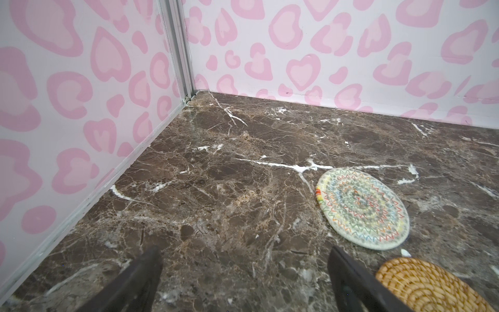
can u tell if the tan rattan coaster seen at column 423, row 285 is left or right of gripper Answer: right
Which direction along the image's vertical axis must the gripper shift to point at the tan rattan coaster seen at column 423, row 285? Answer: down
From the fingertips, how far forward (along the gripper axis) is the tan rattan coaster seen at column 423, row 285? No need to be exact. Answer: 32 mm
